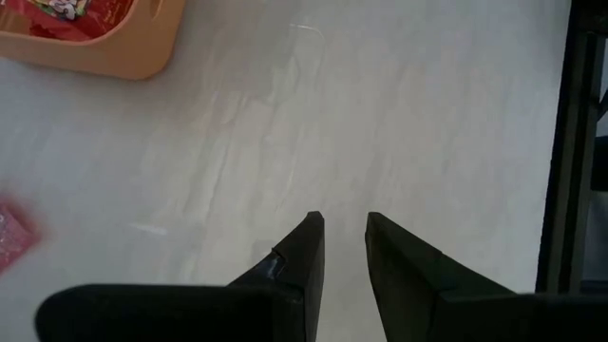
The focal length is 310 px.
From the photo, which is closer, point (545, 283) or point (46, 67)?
point (545, 283)

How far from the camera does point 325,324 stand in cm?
19.0

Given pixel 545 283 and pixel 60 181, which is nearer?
pixel 545 283

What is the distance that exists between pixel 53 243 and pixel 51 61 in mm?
119

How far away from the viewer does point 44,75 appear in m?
0.227

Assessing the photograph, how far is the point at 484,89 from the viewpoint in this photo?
0.215 m

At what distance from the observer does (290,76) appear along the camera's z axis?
0.221 m

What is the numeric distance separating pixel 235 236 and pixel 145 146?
9.0cm

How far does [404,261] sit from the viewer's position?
0.224 feet

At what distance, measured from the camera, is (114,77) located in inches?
8.86

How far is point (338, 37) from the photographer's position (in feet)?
0.741

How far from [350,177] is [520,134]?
0.395 ft

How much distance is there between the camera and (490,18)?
0.737 ft

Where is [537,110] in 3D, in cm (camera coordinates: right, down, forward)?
(16.0, -4.4, 21.1)

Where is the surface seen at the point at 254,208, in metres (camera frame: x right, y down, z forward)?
(-0.035, 0.023, 0.205)

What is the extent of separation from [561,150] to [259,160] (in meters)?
0.204

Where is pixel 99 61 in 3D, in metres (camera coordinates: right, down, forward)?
(-0.124, -0.067, 0.181)

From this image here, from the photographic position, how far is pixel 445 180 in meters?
0.204

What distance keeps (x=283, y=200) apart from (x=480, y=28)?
19.1 centimetres

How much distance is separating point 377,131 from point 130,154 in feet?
0.567
